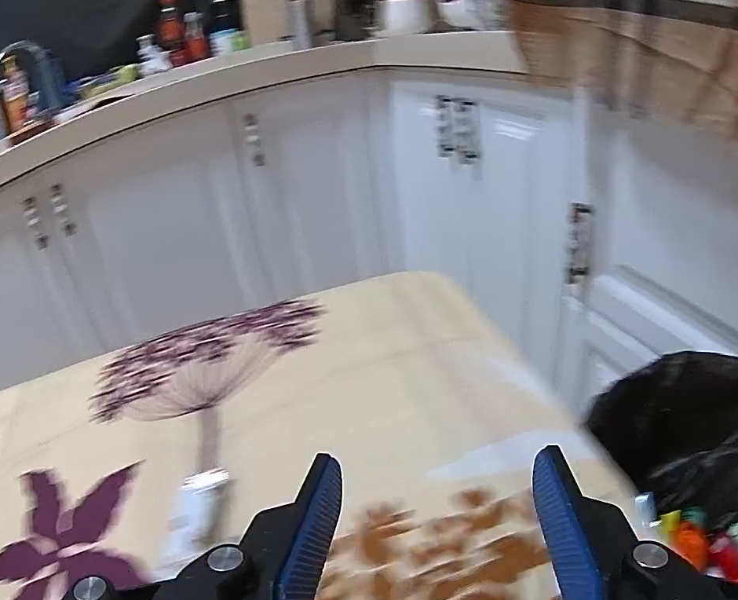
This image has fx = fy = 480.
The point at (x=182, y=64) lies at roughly 1313mm from the camera.
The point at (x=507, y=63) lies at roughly 588mm from the camera.
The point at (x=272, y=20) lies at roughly 1313mm from the camera.
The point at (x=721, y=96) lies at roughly 285mm from the camera.
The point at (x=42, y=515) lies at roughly 206mm from the camera.
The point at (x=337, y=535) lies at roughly 181mm from the camera.
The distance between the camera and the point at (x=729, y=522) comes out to 282mm.
